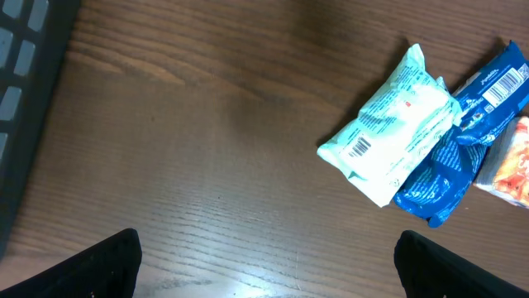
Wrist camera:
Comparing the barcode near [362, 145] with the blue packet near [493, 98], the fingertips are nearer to the barcode.
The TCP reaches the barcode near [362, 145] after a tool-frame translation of 8.6 cm right, 3.0 cm down and 14.7 cm forward.
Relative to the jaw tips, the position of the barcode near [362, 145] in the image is higher.
